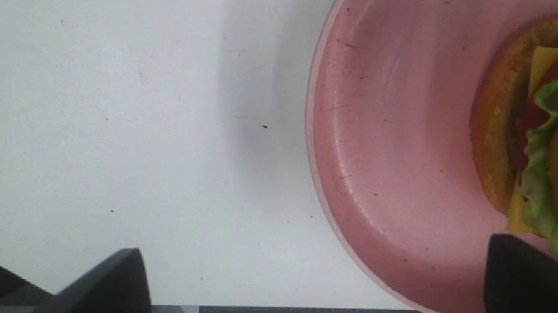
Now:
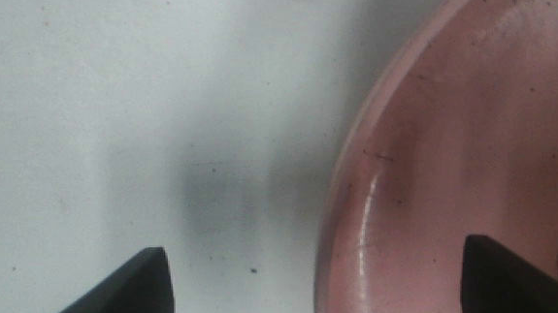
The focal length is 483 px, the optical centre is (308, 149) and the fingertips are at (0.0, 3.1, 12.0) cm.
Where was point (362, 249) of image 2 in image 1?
[336, 109]
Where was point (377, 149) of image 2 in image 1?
[345, 39]
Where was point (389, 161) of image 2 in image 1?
[353, 48]
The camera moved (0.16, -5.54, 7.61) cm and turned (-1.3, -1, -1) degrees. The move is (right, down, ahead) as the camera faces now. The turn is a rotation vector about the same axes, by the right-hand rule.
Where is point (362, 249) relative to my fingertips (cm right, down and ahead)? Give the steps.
Match in image 1: (336, 109)
Lens distortion: small
With the camera's turn undone = (336, 109) rotated by (1.3, 1, 1) degrees = (345, 98)
Shift in y = 98 - 249 = -151 px
Pixels from centre = 98 - 149 = -51 px
Depth = (focal length × move down - pixels from centre × move ahead) / shift = (483 × (-5.54) - (-51) × 7.61) / (-151) = (-2675.82 - (-388.11)) / (-151) = -2287.71 / (-151) = 15.2 cm
Right of the camera = (x - centre x) × depth / focal length = (362 - 308) × 15.2 / 483 = 1.7 cm
Down from the camera = (y - centre y) × depth / focal length = (249 - 149) × 15.2 / 483 = 3.1 cm
From the fingertips = (right, down, depth) - fingertips = (1.7, 3.1, 15.2) - (0.0, 3.1, 12.0) = (1.7, 0.0, 3.2) cm
Would closing now pinch that exact spot? no
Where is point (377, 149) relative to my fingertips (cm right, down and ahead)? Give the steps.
Match in image 1: (345, 39)
Lens distortion: small
With the camera's turn undone = (345, 39) rotated by (1.3, 1, 1) degrees = (356, 28)
Shift in y = 28 - 149 = -121 px
Pixels from centre = 28 - 149 = -121 px
Depth = (focal length × move down - pixels from centre × move ahead) / shift = (483 × (-5.54) - (-121) × 7.61) / (-121) = (-2675.82 - (-920.81)) / (-121) = -1755.01 / (-121) = 14.5 cm
Right of the camera = (x - centre x) × depth / focal length = (377 - 308) × 14.5 / 483 = 2.1 cm
Down from the camera = (y - centre y) × depth / focal length = (149 - 149) × 14.5 / 483 = 0.0 cm
From the fingertips = (right, down, depth) - fingertips = (2.1, 0.0, 14.5) - (0.0, 3.1, 12.0) = (2.1, -3.1, 2.5) cm
Would closing now pinch that exact spot? no
